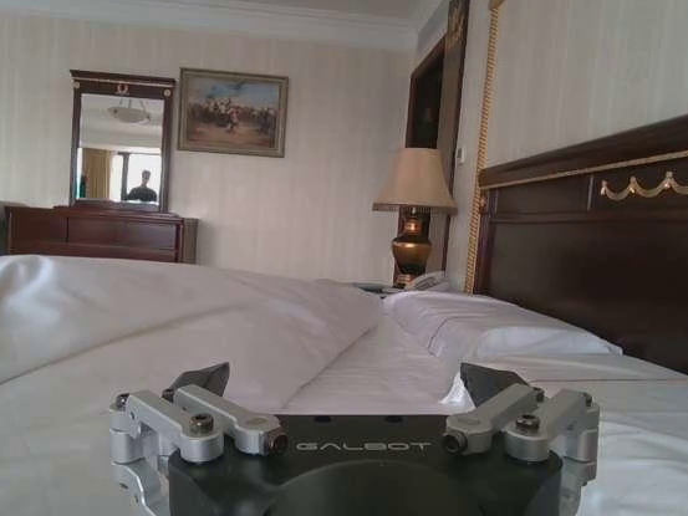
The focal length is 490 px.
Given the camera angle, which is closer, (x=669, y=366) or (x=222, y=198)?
(x=669, y=366)

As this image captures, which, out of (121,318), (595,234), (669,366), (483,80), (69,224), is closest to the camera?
(121,318)

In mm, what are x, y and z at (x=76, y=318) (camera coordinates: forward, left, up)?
(593, 335, -77)

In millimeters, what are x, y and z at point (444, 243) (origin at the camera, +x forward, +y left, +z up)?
(2728, -555, 83)

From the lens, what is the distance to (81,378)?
549 millimetres

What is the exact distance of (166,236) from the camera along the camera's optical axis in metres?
3.21

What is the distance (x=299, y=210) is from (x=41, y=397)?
3320mm

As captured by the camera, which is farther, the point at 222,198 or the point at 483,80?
the point at 222,198

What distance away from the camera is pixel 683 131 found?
41.48 inches

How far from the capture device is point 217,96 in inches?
143.16

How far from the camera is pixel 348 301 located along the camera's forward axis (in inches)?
48.45

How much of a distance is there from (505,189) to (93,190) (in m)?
3.00

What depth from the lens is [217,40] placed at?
11.870 feet

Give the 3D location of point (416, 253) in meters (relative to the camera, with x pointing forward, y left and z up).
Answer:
(2.505, -0.365, 0.025)

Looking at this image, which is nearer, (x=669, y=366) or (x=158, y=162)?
(x=669, y=366)

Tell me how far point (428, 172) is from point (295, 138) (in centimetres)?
159.7

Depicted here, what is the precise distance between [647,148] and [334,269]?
9.283ft

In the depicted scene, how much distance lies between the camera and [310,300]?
3.260 feet

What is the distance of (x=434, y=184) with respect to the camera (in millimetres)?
2442

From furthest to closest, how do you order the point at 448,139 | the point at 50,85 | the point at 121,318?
the point at 50,85, the point at 448,139, the point at 121,318

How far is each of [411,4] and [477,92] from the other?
1.46m

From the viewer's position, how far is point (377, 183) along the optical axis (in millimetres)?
3847

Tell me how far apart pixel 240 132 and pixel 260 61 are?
1.827 ft
